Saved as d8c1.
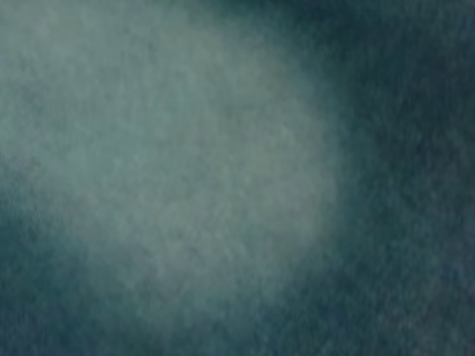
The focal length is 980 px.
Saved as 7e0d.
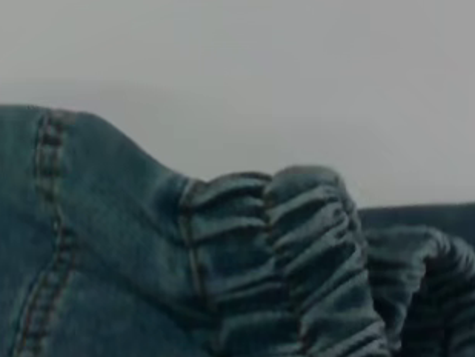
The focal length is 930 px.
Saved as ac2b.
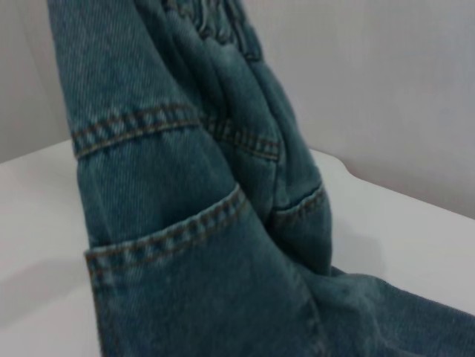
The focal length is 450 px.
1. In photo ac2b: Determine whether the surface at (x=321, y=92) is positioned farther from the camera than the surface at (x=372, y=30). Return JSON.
{"value": true}
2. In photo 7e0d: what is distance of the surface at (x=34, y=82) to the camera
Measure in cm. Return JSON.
{"value_cm": 41.0}
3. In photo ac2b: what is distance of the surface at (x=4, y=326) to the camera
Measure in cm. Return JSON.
{"value_cm": 32.8}
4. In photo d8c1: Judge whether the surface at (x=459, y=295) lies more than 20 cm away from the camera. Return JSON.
{"value": true}
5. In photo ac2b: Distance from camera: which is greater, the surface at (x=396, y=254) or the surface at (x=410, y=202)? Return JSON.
{"value": "surface at (x=410, y=202)"}
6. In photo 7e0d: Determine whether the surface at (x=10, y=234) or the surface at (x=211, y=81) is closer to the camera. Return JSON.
{"value": "surface at (x=10, y=234)"}
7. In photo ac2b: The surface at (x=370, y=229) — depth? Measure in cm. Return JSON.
{"value_cm": 37.4}
